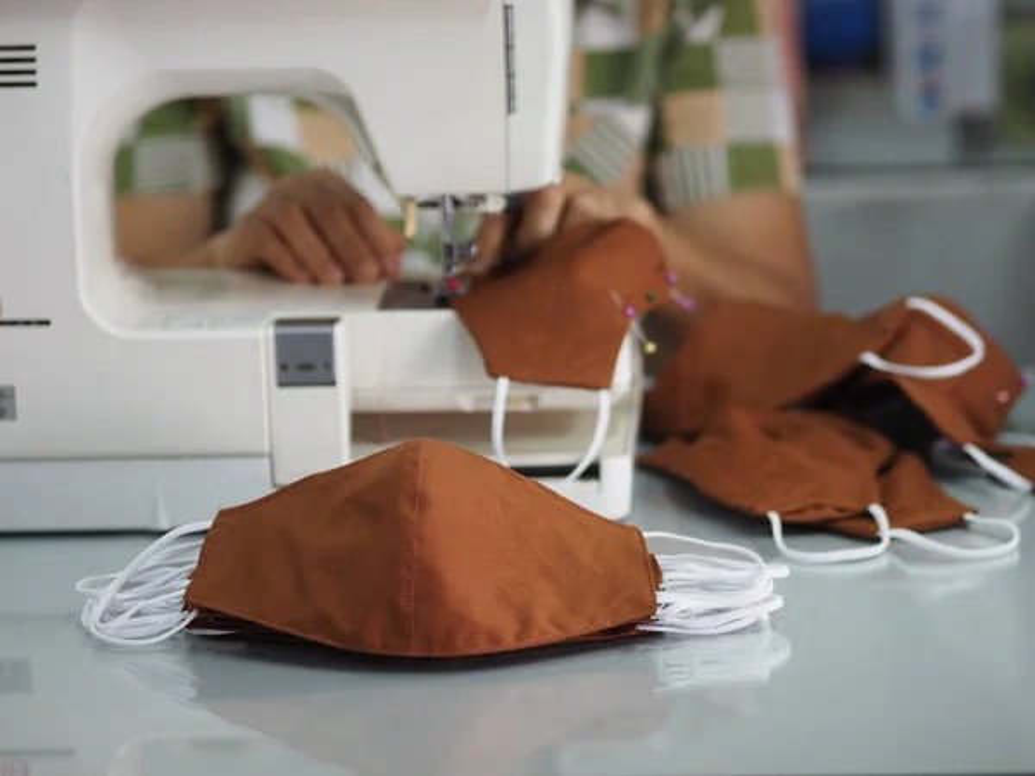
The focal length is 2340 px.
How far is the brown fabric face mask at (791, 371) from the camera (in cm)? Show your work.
Endpoints: (651, 389), (913, 313)
Actual span ≈ 15.6 cm
Span in the image = √((913 − 651)² + (389 − 313)²) = 273 px
Distance from the camera = focal length × actual span ÷ span in the image = 2340 × 15.6 ÷ 273 = 133.7 cm
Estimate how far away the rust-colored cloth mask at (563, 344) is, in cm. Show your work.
Endpoints: (639, 226), (501, 462)
Actual span ≈ 13.8 cm
Span in the image = √((639 − 501)² + (462 − 226)²) = 273 px
Distance from the camera = focal length × actual span ÷ span in the image = 2340 × 13.8 ÷ 273 = 118.3 cm
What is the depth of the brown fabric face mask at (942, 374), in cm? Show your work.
Endpoints: (870, 351), (1030, 490)
Actual span ≈ 11.7 cm
Span in the image = √((1030 − 870)² + (490 − 351)²) = 212 px
Distance from the camera = focal length × actual span ÷ span in the image = 2340 × 11.7 ÷ 212 = 129.1 cm
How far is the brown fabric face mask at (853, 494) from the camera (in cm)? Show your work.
Endpoints: (642, 458), (1018, 545)
Actual span ≈ 19.7 cm
Span in the image = √((1018 − 642)² + (545 − 458)²) = 386 px
Distance from the camera = focal length × actual span ÷ span in the image = 2340 × 19.7 ÷ 386 = 119.4 cm
